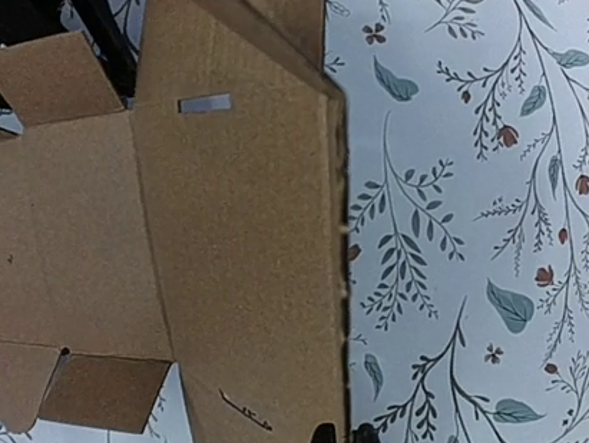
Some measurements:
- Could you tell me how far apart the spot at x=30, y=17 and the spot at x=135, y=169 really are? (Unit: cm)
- 7.9 cm
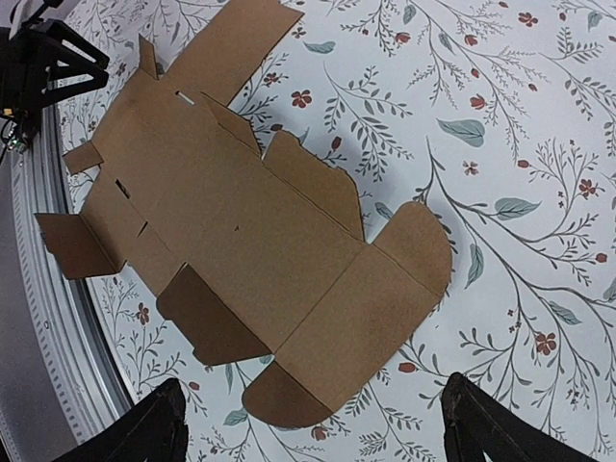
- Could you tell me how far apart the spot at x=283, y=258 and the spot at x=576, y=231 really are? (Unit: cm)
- 20.1 cm
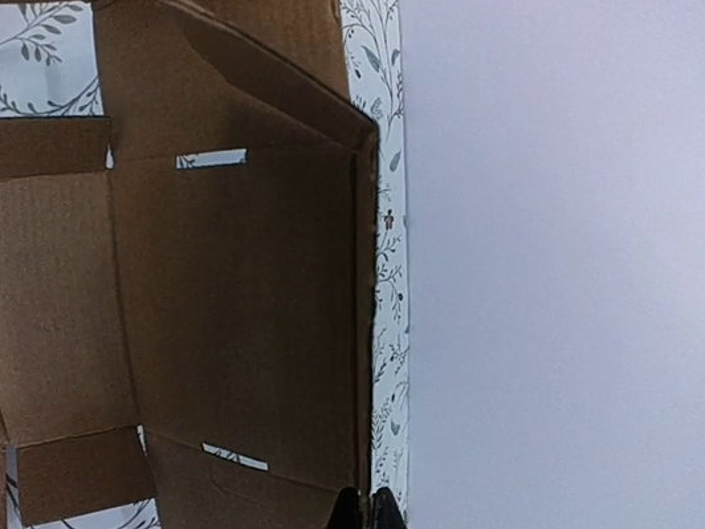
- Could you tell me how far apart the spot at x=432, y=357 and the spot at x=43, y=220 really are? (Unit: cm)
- 39.1 cm
